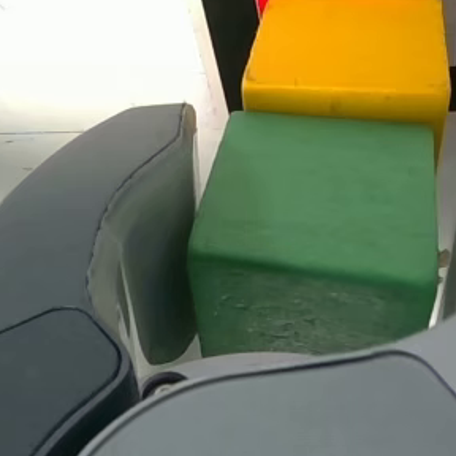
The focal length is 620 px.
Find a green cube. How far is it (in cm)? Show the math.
Location: (314, 233)
Endpoints: (192, 234), (436, 234)
Span in pixels = 436 - 192 = 244 px
Actual span: about 4.0 cm
Depth = focal length * actual span / span in pixels = 620 * 4.0 / 244 = 10.2 cm
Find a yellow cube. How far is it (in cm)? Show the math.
Location: (336, 54)
Endpoints: (259, 32), (448, 76)
Span in pixels = sqrt((448 - 259)^2 + (76 - 32)^2) = 194 px
Actual span: about 4.2 cm
Depth = focal length * actual span / span in pixels = 620 * 4.2 / 194 = 13.4 cm
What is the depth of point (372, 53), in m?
0.127
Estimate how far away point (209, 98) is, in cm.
23.1
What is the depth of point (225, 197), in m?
0.112
